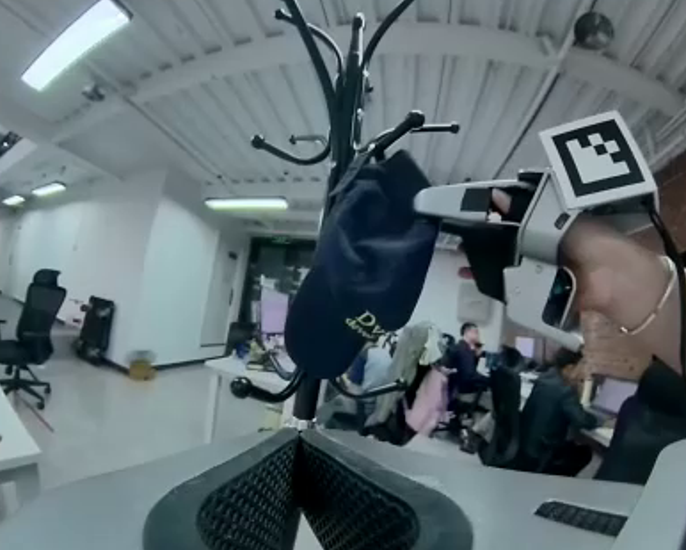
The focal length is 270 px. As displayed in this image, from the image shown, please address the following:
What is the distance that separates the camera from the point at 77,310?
2.718 metres

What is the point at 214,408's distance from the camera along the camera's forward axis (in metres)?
1.368

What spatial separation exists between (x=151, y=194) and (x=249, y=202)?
4.505 feet

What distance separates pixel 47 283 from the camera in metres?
1.495

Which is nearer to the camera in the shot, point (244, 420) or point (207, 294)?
point (244, 420)

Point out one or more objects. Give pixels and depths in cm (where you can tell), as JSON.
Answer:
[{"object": "rack", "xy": [343, 59], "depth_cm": 42.7}, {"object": "cap", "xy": [365, 264]}]

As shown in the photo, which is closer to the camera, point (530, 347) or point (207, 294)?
point (530, 347)

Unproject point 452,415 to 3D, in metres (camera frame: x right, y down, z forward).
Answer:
(1.360, 1.643, 2.948)

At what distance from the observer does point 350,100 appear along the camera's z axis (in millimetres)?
396

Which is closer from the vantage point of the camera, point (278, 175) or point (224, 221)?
point (278, 175)

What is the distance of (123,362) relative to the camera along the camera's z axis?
8.380ft

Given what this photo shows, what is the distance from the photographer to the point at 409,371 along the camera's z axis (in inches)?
63.91

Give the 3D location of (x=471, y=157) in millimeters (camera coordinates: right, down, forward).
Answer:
(1307, -1172, 2567)

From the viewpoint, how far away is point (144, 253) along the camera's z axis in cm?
279.0

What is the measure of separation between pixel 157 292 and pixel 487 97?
400.9 centimetres

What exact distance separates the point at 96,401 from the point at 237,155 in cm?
310.3

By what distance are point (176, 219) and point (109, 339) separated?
6.178 ft

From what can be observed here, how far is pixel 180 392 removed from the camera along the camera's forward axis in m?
2.546
